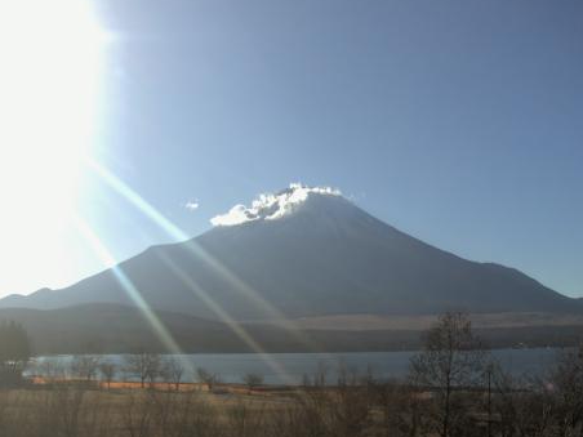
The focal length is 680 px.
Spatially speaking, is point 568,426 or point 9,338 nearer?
point 568,426

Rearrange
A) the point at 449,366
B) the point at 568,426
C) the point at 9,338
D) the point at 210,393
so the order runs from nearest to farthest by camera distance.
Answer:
the point at 568,426 < the point at 449,366 < the point at 210,393 < the point at 9,338

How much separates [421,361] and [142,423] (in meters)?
16.4

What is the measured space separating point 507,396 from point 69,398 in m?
17.7

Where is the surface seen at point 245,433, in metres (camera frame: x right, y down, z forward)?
(-1.45, 6.86, 21.47)

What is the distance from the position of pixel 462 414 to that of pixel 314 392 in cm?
730

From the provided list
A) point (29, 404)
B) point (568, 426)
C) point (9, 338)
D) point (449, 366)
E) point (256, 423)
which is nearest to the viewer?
point (568, 426)

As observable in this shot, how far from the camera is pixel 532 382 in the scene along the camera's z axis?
3639 cm

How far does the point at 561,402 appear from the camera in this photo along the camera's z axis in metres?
24.2

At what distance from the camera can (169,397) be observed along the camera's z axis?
22500 mm

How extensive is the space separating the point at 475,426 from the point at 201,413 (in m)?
14.2

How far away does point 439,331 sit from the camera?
109 ft

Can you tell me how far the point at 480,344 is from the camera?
3462cm

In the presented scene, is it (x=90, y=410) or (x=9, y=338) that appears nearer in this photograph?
(x=90, y=410)

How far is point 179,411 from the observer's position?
873 inches

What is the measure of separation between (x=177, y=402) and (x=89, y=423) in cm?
318

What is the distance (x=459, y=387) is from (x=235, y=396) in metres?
22.9

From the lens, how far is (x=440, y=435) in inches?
1299

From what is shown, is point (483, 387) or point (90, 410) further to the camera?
point (483, 387)

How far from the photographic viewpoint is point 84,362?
2645 inches

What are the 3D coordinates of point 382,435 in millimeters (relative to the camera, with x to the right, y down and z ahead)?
(4128, 9836, 30468)

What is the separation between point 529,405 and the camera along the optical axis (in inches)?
1070

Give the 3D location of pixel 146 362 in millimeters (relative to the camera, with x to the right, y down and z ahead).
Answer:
(-16780, 16757, 78594)
